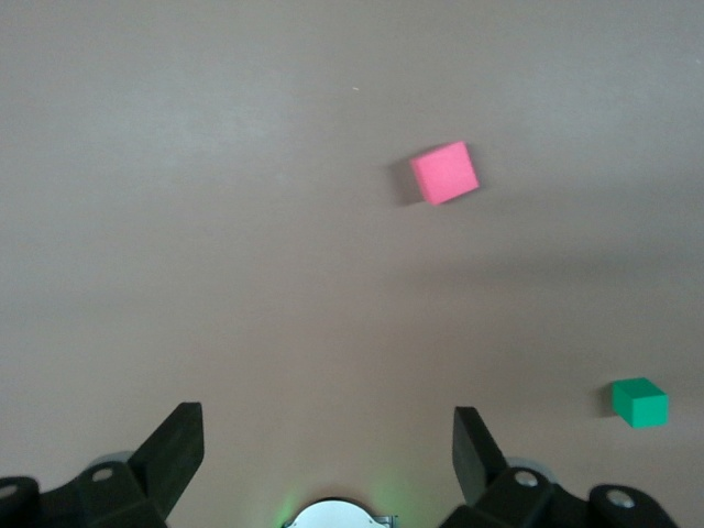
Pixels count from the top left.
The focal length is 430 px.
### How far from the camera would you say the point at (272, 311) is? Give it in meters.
Approximately 0.620m.

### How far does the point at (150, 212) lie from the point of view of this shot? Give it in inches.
Approximately 22.9in.

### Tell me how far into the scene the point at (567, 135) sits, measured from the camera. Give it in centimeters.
Approximately 55.7cm.

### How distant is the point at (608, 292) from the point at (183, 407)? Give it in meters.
Approximately 0.634m.

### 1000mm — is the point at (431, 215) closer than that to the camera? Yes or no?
Yes.

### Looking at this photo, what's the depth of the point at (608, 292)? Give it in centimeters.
Approximately 61.4cm.

